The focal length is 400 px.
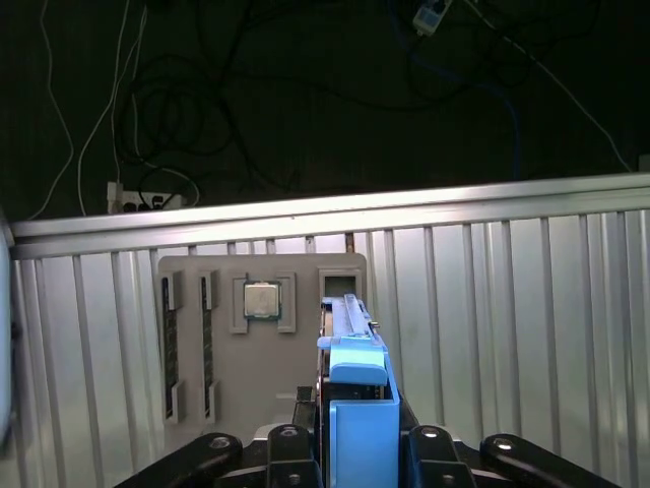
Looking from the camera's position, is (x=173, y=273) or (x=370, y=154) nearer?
(x=173, y=273)

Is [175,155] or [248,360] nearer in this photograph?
[248,360]

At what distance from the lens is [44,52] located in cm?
124.0

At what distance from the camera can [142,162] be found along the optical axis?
1242mm

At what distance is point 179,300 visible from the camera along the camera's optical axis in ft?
1.282

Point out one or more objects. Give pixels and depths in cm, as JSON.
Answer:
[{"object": "grey tray", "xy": [202, 398], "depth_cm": 38.4}, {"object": "worktop", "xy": [508, 334], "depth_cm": 41.3}, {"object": "disk", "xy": [361, 406], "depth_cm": 11.6}]

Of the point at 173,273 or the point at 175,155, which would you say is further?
the point at 175,155

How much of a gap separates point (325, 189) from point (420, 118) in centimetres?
37.0

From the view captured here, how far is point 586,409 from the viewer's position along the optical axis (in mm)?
416

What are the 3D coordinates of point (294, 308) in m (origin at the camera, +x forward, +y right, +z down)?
(0.393, -0.030, 0.058)

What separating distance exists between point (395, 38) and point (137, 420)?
123.6 centimetres

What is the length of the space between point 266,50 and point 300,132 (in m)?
0.273

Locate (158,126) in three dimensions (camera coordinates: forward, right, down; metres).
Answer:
(1.240, -0.516, -0.381)

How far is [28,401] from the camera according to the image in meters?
0.413

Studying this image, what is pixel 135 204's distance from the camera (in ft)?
3.998

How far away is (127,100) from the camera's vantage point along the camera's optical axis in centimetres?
123.8

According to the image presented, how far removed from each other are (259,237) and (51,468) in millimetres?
326

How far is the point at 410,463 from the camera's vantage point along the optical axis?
10.2 centimetres
